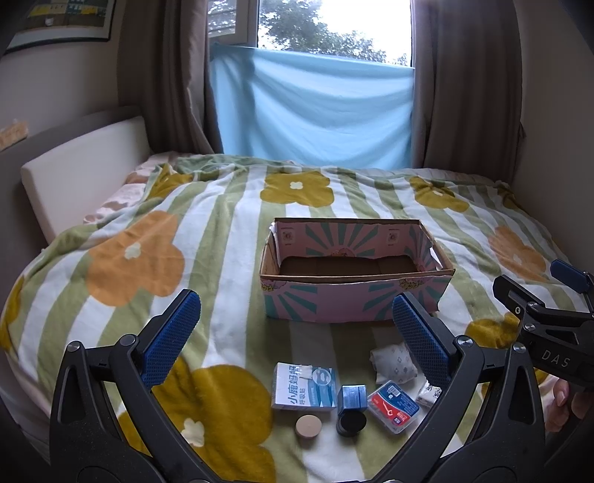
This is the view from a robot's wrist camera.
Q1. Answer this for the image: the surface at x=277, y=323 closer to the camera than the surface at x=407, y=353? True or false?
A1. false

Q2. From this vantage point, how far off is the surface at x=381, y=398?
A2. 23.4 centimeters

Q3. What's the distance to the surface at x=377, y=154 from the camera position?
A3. 117.9 centimeters

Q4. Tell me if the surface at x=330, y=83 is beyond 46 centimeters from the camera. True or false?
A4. true

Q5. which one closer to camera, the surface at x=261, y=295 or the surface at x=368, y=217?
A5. the surface at x=261, y=295

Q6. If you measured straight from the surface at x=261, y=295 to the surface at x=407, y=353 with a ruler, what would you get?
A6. 27.4 centimeters

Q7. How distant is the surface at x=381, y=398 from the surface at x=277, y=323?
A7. 21.0 centimeters

